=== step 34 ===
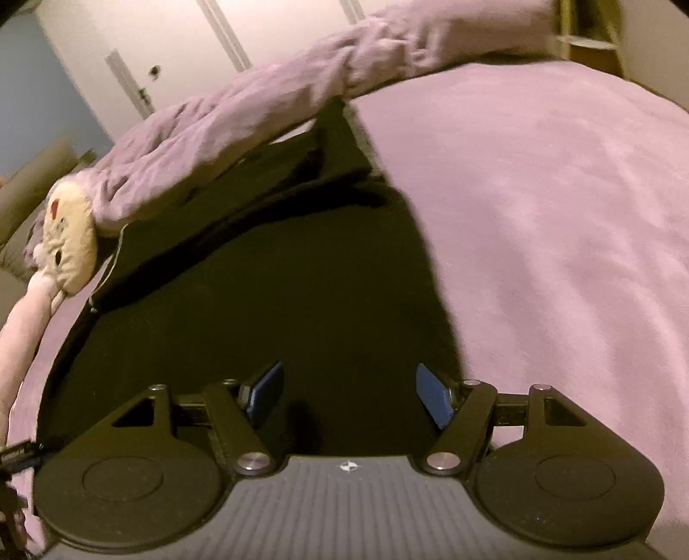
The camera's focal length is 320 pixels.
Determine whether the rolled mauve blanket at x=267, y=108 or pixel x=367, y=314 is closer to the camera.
pixel x=367, y=314
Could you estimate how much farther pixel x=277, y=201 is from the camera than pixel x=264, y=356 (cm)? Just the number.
10.8
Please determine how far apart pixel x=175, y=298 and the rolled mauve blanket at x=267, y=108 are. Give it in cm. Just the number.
41.7
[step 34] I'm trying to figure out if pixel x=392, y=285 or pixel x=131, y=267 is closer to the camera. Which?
pixel x=392, y=285
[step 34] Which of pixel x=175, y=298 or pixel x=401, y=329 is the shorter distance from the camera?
pixel x=401, y=329
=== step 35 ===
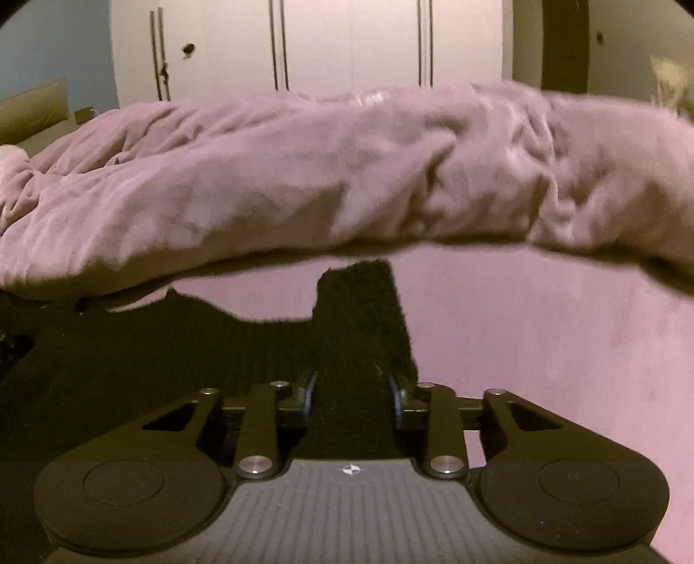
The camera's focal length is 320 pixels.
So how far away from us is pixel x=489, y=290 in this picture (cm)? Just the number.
24.7
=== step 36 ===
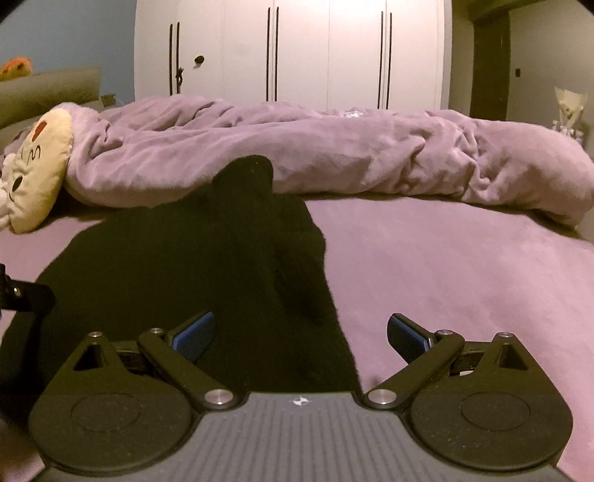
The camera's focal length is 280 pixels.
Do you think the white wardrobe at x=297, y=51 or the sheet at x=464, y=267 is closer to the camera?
sheet
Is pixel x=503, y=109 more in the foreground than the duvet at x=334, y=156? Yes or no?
no
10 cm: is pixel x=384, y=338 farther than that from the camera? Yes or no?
yes
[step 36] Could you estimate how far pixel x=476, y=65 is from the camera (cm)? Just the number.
242.5
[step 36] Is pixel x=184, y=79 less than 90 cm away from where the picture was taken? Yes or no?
no
